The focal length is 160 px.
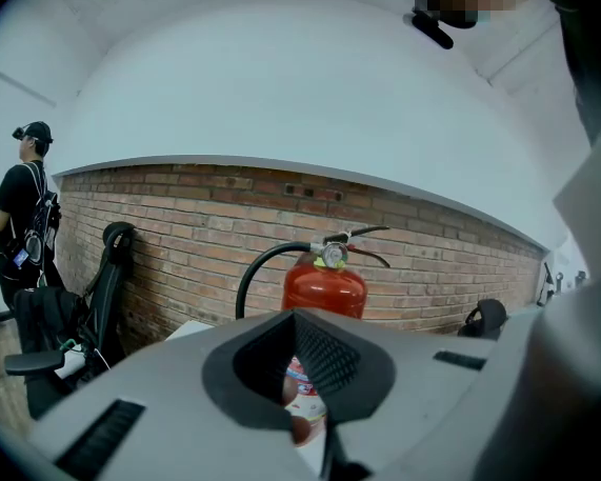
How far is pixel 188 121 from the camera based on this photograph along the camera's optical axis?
42.2 cm

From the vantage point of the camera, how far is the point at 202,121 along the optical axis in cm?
42.6

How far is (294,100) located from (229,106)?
0.232m

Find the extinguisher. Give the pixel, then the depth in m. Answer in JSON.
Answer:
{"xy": [324, 280], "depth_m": 0.205}

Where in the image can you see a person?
(25, 214)

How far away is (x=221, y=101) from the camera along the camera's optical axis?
42.0 cm

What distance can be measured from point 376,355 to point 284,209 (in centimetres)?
58.6

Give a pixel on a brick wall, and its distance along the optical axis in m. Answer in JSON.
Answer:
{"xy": [187, 222], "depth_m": 0.591}

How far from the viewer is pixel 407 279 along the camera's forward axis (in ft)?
2.122

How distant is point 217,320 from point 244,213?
48.5 centimetres

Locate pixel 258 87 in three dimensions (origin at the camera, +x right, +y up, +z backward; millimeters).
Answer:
(-147, 556, -422)

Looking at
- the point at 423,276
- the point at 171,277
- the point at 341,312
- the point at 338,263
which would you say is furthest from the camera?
the point at 423,276

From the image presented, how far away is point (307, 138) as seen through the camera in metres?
0.451

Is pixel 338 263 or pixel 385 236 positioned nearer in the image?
pixel 338 263

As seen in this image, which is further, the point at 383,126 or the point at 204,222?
the point at 204,222

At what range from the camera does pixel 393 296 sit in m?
0.645

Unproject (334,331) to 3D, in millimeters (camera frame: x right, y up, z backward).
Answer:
(18, -49, -79)

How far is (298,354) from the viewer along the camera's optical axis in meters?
0.101

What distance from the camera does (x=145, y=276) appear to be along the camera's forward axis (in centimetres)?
58.5

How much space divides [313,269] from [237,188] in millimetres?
528
